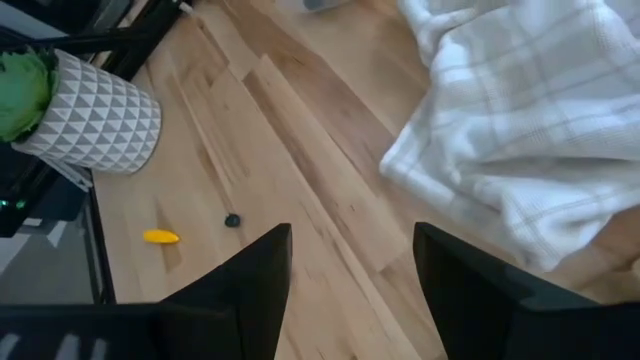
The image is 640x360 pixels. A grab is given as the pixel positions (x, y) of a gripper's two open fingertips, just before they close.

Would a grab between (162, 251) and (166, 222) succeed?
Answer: Yes

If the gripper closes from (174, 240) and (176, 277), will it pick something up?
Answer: No

